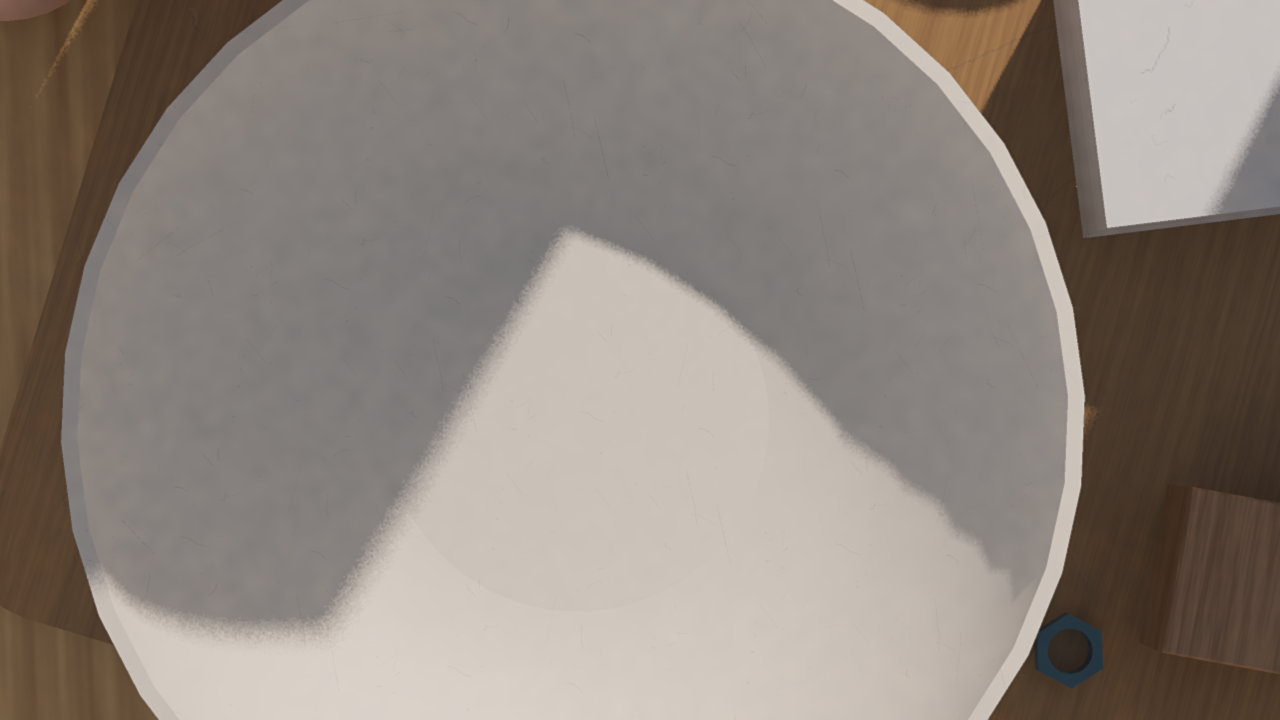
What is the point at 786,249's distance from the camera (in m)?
0.705

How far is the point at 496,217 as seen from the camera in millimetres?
707

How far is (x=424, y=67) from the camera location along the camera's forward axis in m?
0.692

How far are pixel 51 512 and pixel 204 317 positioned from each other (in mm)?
55

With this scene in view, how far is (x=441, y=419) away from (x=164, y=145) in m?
0.086

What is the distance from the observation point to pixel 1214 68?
67.6 centimetres

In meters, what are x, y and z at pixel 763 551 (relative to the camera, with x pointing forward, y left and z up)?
(0.706, -0.025, -0.038)

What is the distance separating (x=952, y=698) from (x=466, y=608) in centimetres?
10.1

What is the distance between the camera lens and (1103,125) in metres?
0.676

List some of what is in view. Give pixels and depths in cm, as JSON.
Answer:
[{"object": "bowl", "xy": [572, 373], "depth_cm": 70.7}]

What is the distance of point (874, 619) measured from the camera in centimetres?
69.3

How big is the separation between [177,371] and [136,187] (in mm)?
46

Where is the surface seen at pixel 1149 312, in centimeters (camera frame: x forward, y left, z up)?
(71.2, -10.2, 1.0)

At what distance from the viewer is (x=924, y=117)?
67.3 centimetres

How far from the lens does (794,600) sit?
0.703m
